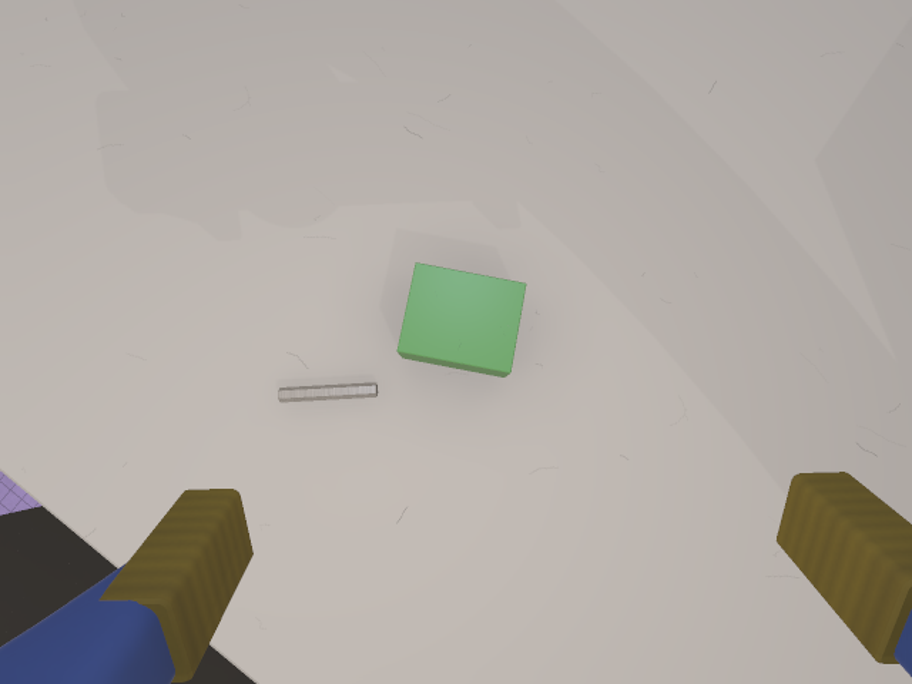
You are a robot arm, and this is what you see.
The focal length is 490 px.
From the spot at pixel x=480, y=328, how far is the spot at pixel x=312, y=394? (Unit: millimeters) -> 75 millimeters
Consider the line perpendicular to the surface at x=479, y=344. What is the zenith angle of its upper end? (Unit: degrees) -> 0°
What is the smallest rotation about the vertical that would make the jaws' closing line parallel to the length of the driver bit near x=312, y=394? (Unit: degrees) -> 2°
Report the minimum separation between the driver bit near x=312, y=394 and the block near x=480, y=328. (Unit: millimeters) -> 15 millimeters
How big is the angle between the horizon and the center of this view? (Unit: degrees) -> 82°
